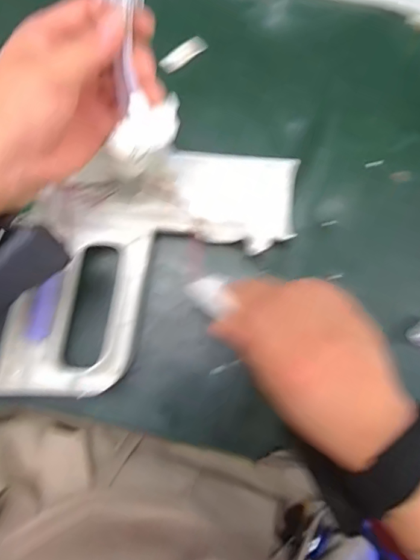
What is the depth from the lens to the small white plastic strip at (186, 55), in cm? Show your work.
Edges: (161, 70), (203, 39)
Physical span across the view ≈ 4.8 cm
Span in the image = √((203 - 161)² + (70 - 39)²) = 52 px
Focal length ≈ 410 px
Distance = focal length × physical span / span in the image = 410 × 4.8 / 52 = 37.8 cm
